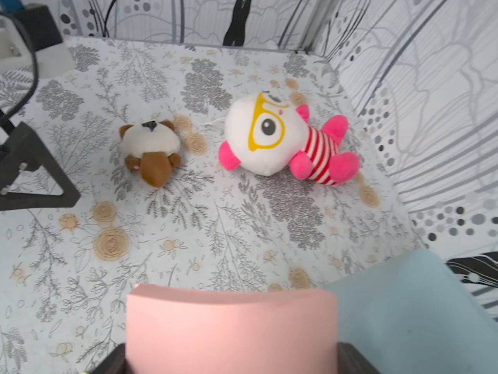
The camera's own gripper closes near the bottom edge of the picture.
Question: The gripper tips — how far from the plush toy at [273, 140] (inches)? A rough figure will do. Digits only.
Answer: 11

